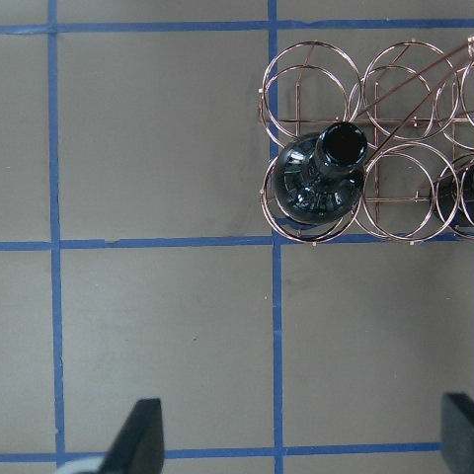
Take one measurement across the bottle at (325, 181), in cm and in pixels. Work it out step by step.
Actual span ~ 6.7 cm
Edge pixels: (307, 135), (340, 217)
Apparent span = sqrt((340 - 307)**2 + (217 - 135)**2) = 88 px
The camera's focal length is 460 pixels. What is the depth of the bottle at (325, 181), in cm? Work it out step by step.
Depth = focal length * actual span / apparent span = 460 * 6.7 / 88 = 35.0 cm
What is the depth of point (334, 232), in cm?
50.0
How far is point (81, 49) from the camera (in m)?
0.50
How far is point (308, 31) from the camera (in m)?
0.51
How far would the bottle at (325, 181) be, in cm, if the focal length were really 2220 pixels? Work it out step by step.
Depth = focal length * actual span / apparent span = 2220 * 6.7 / 88 = 169.0 cm
